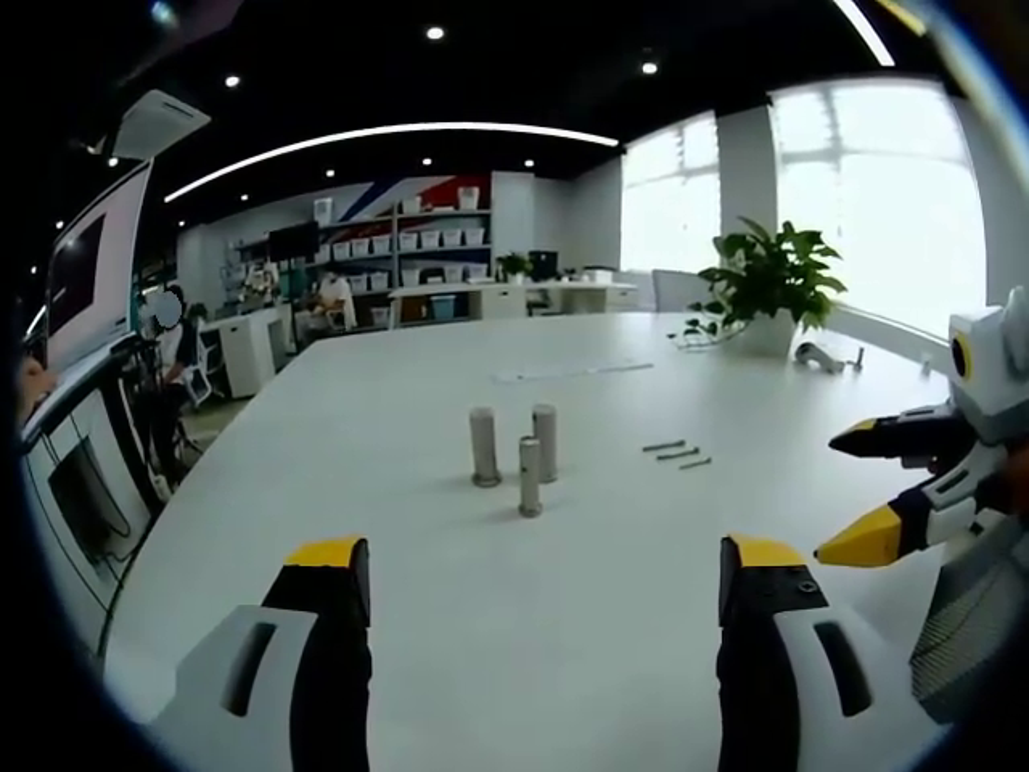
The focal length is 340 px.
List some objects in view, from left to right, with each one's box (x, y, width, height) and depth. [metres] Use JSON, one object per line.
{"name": "white storage bin", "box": [370, 272, 19, 19], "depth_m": 4.600}
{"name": "white storage bin", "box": [420, 230, 21, 19], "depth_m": 4.645}
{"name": "white storage bin", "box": [442, 228, 19, 20], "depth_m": 4.764}
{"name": "white storage bin", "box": [458, 187, 21, 24], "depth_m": 4.735}
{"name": "metal cylinder", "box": [469, 407, 33, 80], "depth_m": 0.276}
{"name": "green potted plant", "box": [497, 253, 35, 30], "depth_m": 3.355}
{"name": "metal cylinder", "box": [519, 437, 23, 81], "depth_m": 0.228}
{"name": "metal cylinder", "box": [532, 404, 26, 80], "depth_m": 0.267}
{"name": "gray office chair", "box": [653, 270, 58, 42], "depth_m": 1.623}
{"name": "green potted plant", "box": [685, 217, 161, 140], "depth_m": 0.661}

